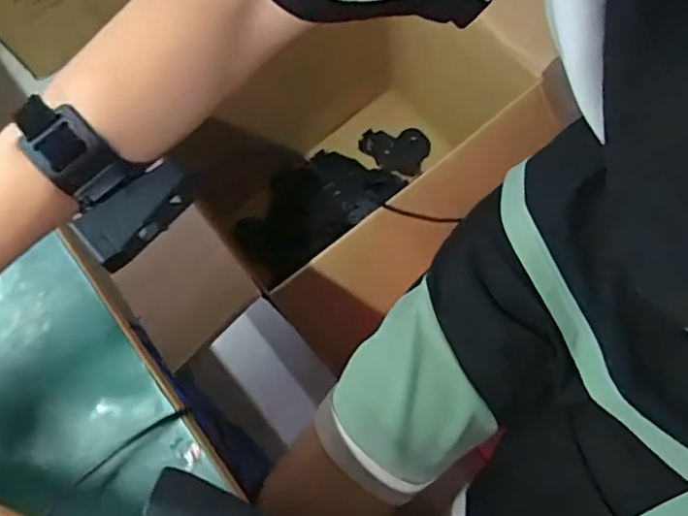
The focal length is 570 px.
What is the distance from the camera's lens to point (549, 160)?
532mm

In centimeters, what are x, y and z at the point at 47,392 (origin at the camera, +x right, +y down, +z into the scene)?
(-20.9, 9.4, 40.1)

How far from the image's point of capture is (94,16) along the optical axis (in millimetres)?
1366

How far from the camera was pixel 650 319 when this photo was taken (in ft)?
1.504

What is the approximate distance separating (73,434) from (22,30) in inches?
50.34

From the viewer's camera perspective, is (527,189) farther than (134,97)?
Yes

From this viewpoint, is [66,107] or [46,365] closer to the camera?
[66,107]

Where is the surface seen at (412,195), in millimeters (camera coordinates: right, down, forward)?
(95, -86, 785)

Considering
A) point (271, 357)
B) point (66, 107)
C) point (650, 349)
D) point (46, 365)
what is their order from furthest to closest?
point (271, 357), point (650, 349), point (46, 365), point (66, 107)

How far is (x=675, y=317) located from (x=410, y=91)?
3.046ft

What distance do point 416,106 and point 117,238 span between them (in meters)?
1.045

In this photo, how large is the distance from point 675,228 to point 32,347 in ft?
1.644

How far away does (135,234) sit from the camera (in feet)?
1.072

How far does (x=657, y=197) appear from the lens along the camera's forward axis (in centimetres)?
46.7

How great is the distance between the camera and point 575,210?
482 mm

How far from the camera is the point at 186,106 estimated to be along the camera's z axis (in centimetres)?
35.1

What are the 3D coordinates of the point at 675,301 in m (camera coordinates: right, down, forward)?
(0.264, 0.034, 0.455)

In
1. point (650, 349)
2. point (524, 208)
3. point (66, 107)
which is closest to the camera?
point (66, 107)

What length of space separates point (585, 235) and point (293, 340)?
2.290 feet

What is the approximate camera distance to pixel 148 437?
14.80 inches

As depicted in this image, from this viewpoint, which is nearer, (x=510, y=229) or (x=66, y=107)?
(x=66, y=107)

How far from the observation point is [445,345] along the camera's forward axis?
484 millimetres

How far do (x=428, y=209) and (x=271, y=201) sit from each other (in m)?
0.489
